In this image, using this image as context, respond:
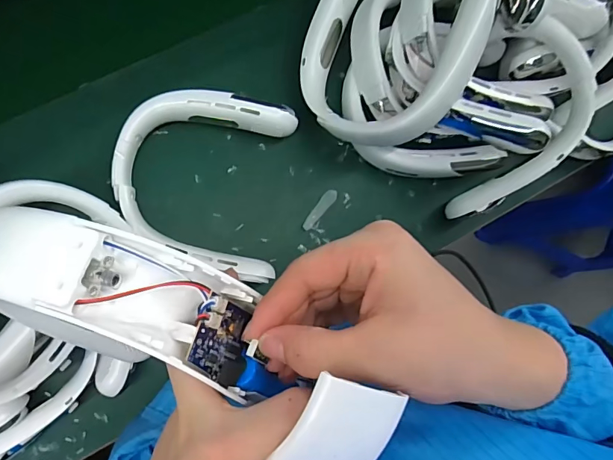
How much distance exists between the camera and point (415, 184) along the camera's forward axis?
612mm

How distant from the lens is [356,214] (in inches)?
23.02

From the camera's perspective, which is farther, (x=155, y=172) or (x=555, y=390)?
(x=155, y=172)

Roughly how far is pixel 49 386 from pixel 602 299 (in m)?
1.690

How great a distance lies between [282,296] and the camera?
189 millimetres

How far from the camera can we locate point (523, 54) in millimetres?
569

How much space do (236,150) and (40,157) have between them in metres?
0.231

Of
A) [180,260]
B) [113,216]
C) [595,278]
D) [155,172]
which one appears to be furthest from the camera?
[595,278]

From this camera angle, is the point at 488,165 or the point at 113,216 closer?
the point at 113,216

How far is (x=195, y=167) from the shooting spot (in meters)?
0.524

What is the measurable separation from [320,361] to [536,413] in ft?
0.339

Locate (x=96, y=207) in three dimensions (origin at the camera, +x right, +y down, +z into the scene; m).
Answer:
(-0.222, -0.023, 0.432)

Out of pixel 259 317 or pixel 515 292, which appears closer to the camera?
pixel 259 317

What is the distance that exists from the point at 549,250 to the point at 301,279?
5.289 ft

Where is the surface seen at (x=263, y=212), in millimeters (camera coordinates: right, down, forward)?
(-57, -21, 548)

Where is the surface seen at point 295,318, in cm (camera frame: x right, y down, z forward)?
(-0.6, 4.3, 20.4)

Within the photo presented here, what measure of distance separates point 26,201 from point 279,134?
28.5 centimetres

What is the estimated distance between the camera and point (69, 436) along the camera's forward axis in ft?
1.495

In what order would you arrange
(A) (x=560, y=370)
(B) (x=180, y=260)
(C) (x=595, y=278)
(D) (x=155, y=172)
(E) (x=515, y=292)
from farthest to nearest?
1. (E) (x=515, y=292)
2. (C) (x=595, y=278)
3. (D) (x=155, y=172)
4. (A) (x=560, y=370)
5. (B) (x=180, y=260)

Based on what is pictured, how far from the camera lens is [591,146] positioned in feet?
2.121

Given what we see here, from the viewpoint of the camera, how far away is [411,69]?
533 mm

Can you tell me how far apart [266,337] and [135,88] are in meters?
0.450

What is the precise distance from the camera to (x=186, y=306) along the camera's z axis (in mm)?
187
